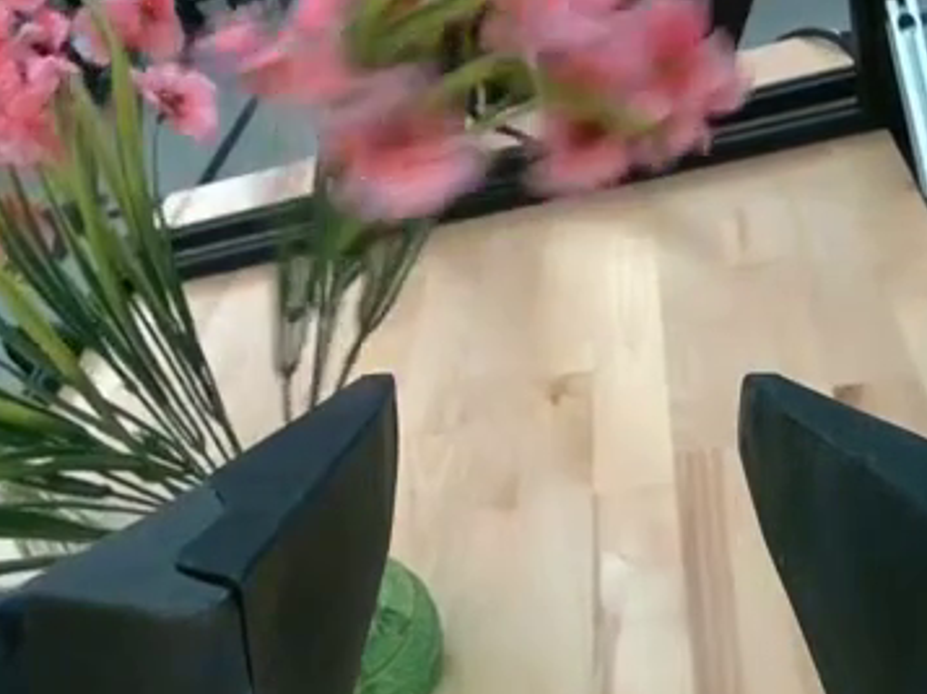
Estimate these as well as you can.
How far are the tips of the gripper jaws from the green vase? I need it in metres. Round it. 0.32 m.
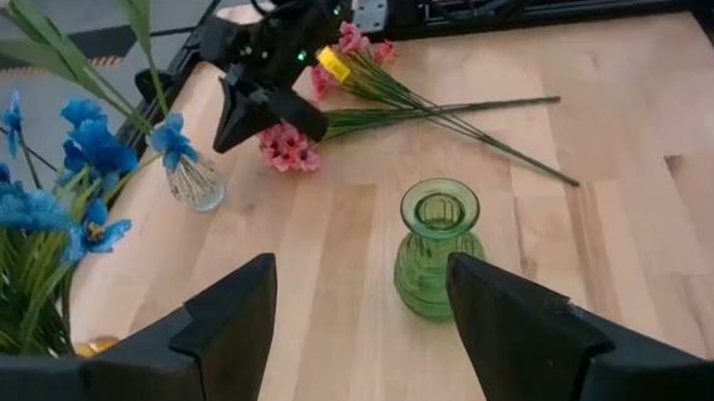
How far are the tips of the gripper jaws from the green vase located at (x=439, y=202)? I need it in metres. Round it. 0.18 m.
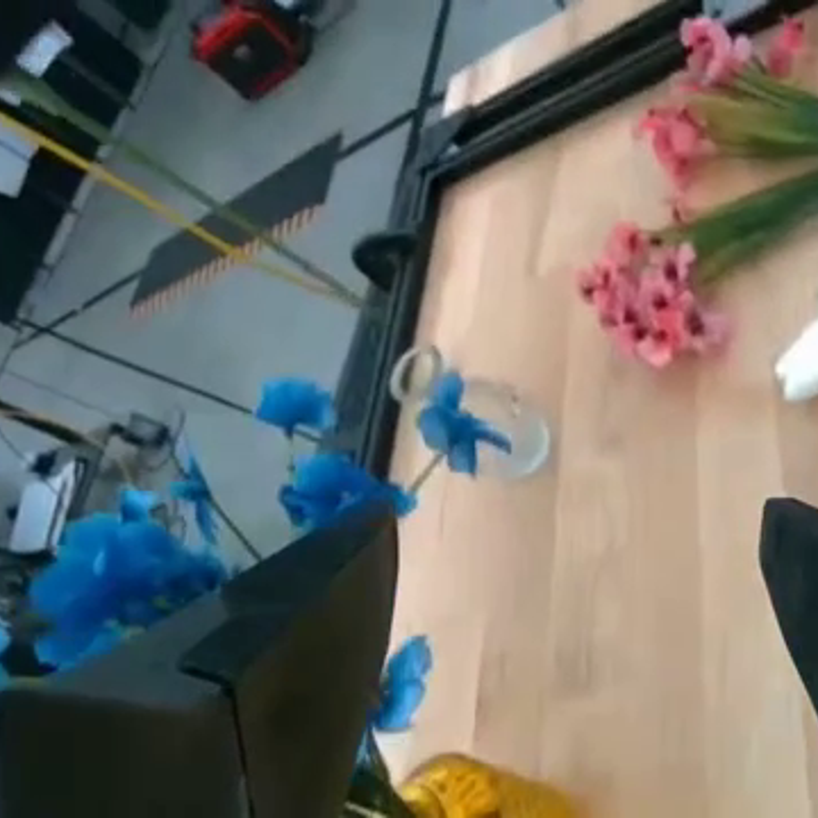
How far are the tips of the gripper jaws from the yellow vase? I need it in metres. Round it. 0.26 m.
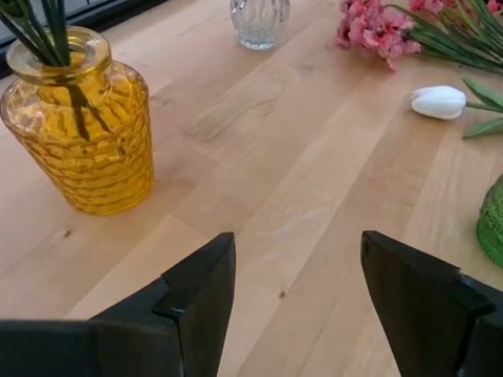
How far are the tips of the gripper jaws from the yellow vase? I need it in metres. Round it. 0.13 m.
